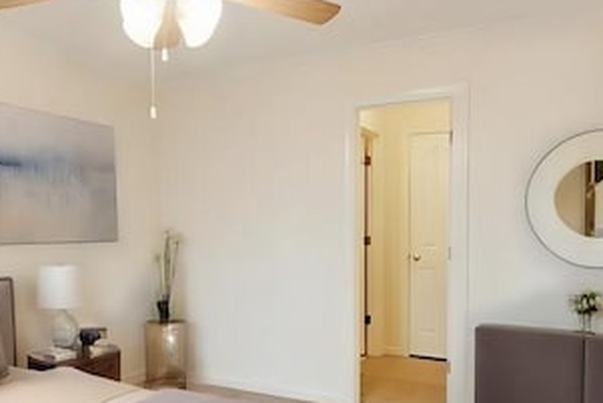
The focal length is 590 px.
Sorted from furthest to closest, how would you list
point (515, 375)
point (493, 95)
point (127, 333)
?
1. point (127, 333)
2. point (493, 95)
3. point (515, 375)

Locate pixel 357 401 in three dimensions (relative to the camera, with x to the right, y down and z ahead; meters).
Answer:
(0.41, 1.50, 4.27)

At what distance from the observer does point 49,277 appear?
141 inches

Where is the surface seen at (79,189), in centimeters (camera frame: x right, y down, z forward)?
(-160, -7, 420)

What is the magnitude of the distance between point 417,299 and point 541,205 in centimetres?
263

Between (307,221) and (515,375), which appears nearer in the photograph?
(515,375)

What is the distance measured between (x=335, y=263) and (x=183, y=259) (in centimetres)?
140

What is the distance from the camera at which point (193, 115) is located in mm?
4955

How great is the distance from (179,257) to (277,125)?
140cm

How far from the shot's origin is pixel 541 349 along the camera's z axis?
314cm

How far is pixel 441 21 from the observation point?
12.4 feet

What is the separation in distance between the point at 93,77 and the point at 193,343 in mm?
2247

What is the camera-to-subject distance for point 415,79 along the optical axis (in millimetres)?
4135

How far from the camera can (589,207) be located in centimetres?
357

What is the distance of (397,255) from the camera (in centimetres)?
620

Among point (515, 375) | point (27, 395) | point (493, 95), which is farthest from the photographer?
point (493, 95)

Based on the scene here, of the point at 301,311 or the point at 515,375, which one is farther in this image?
the point at 301,311

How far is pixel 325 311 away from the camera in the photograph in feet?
14.3

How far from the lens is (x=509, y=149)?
3825 mm

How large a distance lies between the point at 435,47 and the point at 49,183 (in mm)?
2697

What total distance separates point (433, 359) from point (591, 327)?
2.57m

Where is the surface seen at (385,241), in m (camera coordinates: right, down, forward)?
(0.85, 0.45, 6.19)
